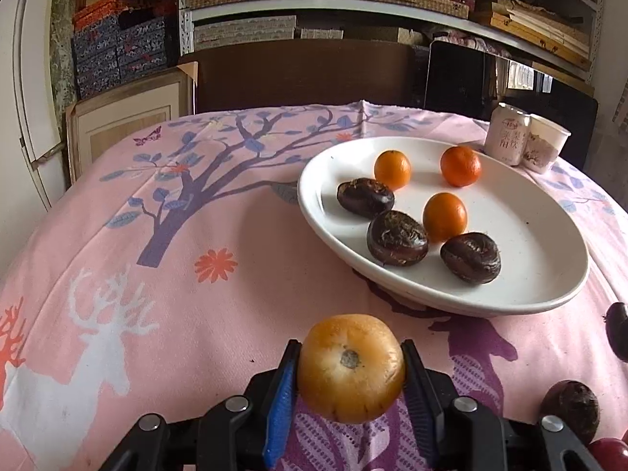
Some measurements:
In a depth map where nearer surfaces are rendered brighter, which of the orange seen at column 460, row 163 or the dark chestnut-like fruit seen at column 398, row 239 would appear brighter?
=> the dark chestnut-like fruit
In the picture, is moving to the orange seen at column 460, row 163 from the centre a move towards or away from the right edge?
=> towards
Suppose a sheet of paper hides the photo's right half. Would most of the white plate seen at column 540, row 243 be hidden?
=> yes
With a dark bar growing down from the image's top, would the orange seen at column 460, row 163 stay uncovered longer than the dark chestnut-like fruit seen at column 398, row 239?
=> no
